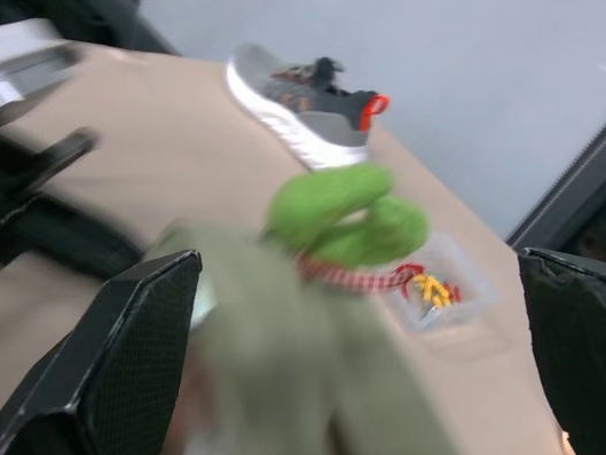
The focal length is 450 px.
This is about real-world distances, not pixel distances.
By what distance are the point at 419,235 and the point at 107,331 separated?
200 mm

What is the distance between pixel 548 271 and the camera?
0.09m

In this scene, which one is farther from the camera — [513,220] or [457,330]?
[513,220]

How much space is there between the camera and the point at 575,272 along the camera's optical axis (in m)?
0.08

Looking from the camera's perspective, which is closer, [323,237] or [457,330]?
[323,237]

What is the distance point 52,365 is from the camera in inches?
2.50

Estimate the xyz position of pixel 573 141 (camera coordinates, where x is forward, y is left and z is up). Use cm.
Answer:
(73.2, -44.8, 14.2)

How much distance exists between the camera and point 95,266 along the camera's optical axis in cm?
22.5

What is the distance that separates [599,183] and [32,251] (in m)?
0.80

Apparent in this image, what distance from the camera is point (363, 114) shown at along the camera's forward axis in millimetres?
561

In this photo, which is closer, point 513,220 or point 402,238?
point 402,238

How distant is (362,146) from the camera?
22.79 inches

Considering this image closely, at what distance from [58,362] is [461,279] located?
49.6cm

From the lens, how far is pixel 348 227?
24.1 cm

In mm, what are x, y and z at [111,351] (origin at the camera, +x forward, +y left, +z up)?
(65, 27, -18)

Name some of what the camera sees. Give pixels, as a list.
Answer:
- green plush keychain [352, 216]

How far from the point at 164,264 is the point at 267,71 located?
1.980 feet

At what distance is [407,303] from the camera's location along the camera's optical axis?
442 mm
